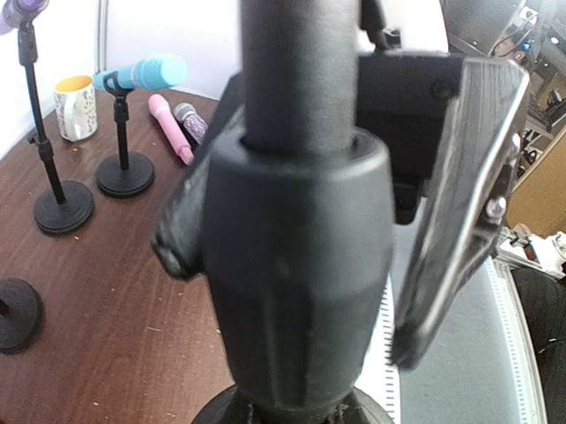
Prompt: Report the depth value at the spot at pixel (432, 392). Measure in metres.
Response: 0.400 m.

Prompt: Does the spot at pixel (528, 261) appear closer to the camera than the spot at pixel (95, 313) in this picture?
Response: No.

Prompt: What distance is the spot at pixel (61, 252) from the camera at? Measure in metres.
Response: 0.361 m.

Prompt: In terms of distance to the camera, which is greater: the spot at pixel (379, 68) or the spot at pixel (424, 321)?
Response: The spot at pixel (379, 68).

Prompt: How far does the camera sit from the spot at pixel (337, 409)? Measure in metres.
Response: 0.064 m.

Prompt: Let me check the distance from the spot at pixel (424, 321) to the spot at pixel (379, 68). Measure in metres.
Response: 0.080 m.

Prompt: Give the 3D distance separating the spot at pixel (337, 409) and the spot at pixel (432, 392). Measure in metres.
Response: 0.469 m.

